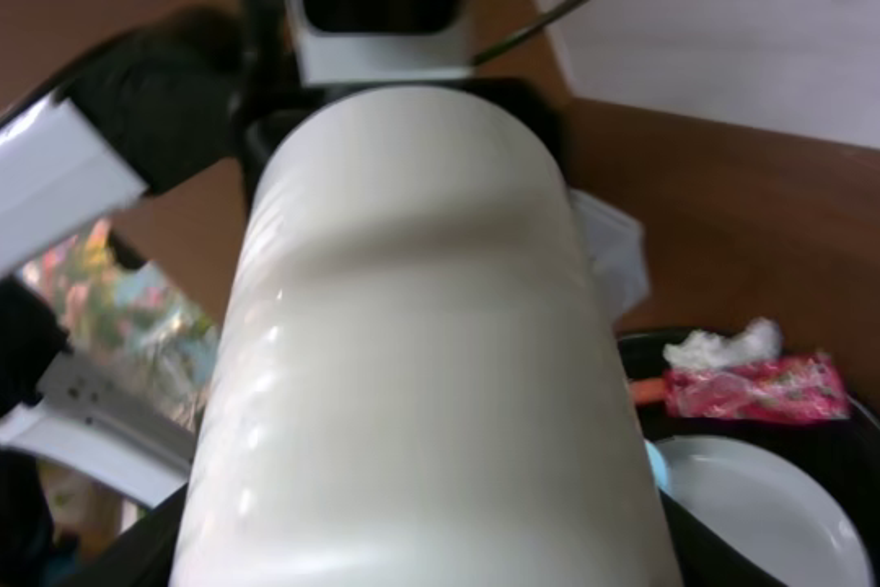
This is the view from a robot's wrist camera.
> Does a 100 millimeters opening suffice to grasp the red wrapper across its width? (Y/N)
Y
> Estimate how far from the lens the red wrapper is. Use a full sentence.
The z-distance from the camera to the red wrapper is 455 millimeters.
